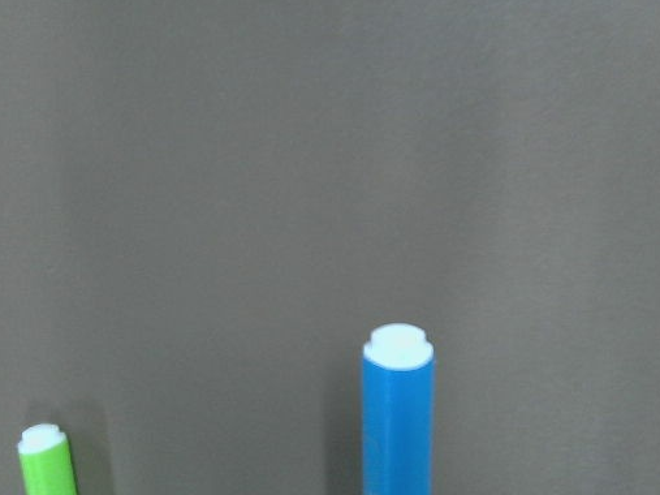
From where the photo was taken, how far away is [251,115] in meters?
0.198

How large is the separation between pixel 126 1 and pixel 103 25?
0.011 metres

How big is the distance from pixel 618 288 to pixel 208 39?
0.505 feet

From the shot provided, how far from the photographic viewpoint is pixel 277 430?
0.683 ft

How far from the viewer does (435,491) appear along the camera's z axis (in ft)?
0.667

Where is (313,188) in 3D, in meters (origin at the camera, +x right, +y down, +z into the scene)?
(-0.006, -0.019, 0.198)

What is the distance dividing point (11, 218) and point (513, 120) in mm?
173

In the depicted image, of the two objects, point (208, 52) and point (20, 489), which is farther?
point (20, 489)

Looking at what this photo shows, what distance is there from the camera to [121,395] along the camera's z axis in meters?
0.214

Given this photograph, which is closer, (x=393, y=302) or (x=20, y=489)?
(x=393, y=302)

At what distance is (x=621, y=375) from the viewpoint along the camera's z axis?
19.2cm

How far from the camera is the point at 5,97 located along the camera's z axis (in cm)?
20.7

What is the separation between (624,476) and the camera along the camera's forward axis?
0.195 meters

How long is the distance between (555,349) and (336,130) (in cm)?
10.1

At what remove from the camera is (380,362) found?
5.12 inches

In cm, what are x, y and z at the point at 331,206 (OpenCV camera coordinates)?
(0.0, -1.3, 19.8)

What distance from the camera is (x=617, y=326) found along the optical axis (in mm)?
191

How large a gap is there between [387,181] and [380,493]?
9.8cm

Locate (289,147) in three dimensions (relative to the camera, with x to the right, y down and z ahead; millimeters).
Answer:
(-13, -32, 197)

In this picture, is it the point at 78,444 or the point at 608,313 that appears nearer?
the point at 608,313

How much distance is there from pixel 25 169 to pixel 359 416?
14.3 cm
